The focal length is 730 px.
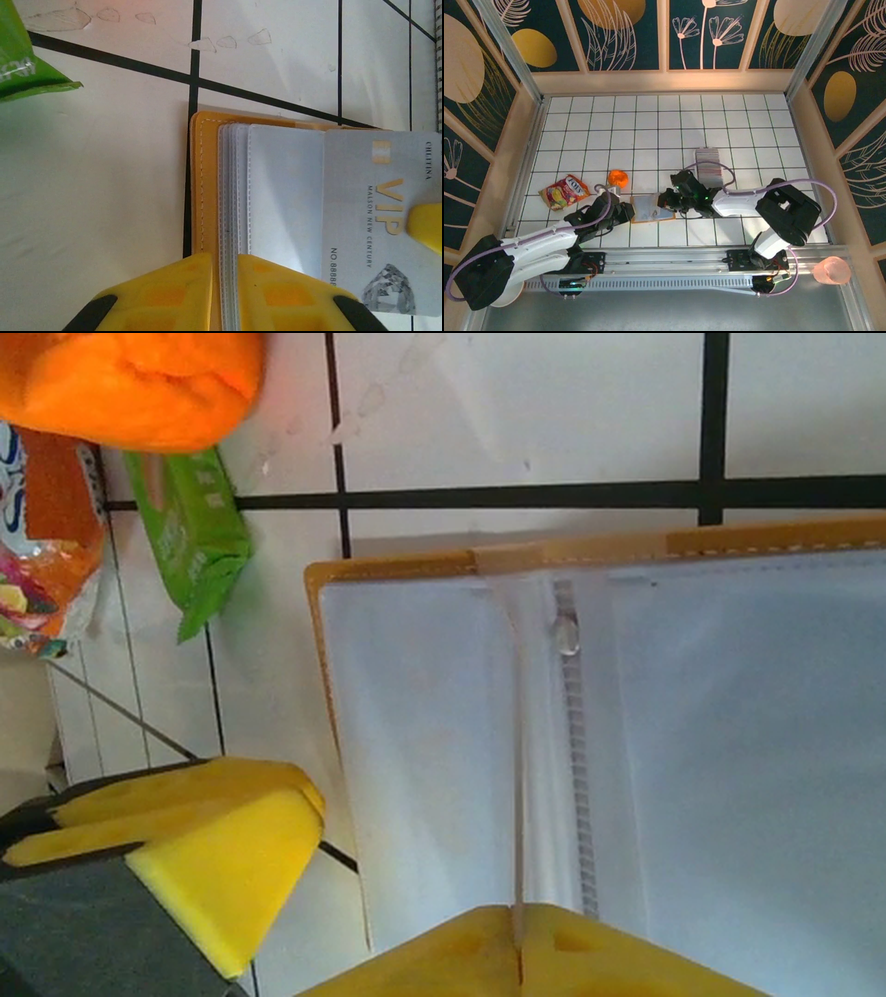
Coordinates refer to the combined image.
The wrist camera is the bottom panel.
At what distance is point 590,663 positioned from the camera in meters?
0.11

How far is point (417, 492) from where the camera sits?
0.15 metres

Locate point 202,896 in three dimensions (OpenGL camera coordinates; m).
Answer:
(-0.049, -0.048, -0.154)

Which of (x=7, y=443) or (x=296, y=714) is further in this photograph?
(x=7, y=443)

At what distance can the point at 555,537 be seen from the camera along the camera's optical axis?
125mm

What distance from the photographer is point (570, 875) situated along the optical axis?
0.12m

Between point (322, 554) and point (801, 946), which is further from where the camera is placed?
point (322, 554)

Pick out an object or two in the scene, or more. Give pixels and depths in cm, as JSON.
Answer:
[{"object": "card holder", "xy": [799, 783], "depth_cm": 8.8}]

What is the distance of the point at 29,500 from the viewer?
28.1 centimetres

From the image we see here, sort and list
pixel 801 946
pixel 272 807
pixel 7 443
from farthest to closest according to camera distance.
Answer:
1. pixel 7 443
2. pixel 272 807
3. pixel 801 946

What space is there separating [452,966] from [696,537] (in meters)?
0.07

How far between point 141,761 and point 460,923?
321 mm

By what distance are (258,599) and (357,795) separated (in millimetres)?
82

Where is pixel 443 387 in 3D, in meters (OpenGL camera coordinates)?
(0.000, 0.053, -0.140)

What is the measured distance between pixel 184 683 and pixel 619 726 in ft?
0.74

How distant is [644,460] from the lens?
10.7cm

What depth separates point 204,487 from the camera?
217mm

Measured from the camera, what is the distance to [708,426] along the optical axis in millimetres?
98
